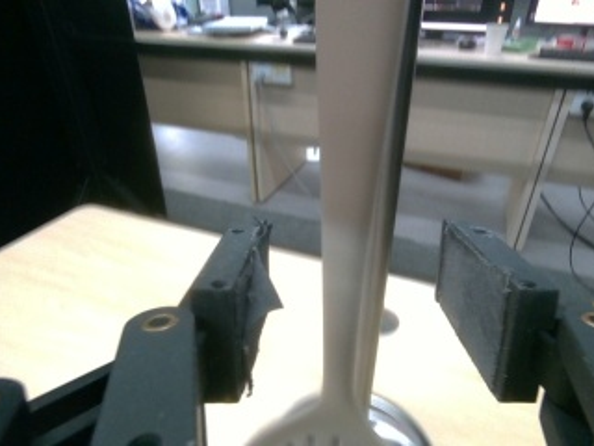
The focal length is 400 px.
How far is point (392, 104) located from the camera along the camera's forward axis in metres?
0.08

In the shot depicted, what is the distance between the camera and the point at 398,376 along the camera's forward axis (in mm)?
399

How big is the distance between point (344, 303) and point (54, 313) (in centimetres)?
49.5

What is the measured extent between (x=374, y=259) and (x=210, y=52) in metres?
1.28

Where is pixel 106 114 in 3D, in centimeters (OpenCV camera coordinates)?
(-64.3, -36.9, 139.8)

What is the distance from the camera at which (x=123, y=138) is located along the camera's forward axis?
4.717ft

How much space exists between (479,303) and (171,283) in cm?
48.6

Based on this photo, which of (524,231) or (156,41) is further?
(524,231)

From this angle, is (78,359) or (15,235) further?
(15,235)

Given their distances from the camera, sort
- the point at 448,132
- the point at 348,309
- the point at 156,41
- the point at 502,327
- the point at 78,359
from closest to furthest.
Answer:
1. the point at 502,327
2. the point at 348,309
3. the point at 78,359
4. the point at 156,41
5. the point at 448,132

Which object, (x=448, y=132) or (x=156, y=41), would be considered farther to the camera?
(x=448, y=132)

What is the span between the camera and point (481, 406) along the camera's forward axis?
0.37m

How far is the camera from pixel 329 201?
89 mm

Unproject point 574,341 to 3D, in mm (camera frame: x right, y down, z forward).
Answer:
(45, 19, 63)

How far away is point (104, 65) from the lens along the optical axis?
1.30 m

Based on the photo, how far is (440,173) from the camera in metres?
2.18

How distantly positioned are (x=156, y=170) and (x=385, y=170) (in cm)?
151.2

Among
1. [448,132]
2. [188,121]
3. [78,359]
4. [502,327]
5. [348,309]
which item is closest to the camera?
[502,327]

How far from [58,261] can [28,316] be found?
4.18 inches

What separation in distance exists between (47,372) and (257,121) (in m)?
1.46

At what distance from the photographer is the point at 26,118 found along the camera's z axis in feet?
4.29

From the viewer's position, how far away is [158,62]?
1792 millimetres

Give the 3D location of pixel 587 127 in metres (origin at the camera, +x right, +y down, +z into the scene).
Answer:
(0.943, -0.310, 1.253)
